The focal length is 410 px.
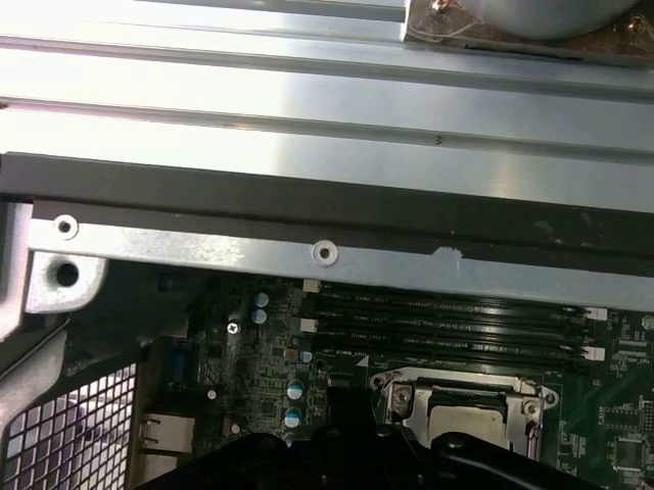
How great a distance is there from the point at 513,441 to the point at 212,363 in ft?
0.545

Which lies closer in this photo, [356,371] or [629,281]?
[629,281]

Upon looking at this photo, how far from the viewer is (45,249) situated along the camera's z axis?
0.078m

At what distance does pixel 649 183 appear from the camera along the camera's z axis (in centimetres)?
24.4

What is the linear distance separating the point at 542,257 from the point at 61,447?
158mm

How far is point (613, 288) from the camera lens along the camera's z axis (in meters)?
0.075

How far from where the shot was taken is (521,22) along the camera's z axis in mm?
240

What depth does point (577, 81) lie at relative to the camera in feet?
0.834

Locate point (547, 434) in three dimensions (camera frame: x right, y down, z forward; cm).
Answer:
(12.1, 10.1, 21.8)

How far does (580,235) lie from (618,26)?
25.7 cm

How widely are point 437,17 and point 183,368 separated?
255mm

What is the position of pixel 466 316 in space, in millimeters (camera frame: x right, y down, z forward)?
(77, 37, 221)

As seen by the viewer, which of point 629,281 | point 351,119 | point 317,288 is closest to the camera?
point 629,281

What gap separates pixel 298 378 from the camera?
22.2 cm

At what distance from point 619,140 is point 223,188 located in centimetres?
27.5

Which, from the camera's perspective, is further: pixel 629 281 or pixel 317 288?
pixel 317 288

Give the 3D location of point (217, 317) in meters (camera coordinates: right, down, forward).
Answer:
(-0.059, 0.038, 0.224)

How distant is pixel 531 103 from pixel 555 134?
0.024 meters

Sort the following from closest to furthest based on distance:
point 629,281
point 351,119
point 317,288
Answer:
point 629,281, point 317,288, point 351,119

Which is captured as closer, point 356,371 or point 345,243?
point 345,243

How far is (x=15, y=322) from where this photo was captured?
0.079 meters

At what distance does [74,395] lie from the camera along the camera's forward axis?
5.56 inches

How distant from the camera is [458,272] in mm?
76
